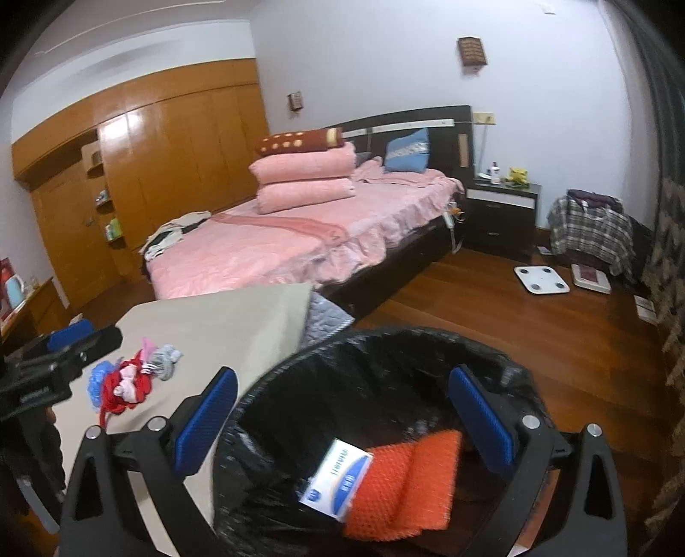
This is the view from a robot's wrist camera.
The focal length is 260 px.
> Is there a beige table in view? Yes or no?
yes
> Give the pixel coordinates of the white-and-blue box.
(338,479)
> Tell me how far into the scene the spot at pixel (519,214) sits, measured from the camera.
1.269 m
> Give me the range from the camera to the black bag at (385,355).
0.349 m
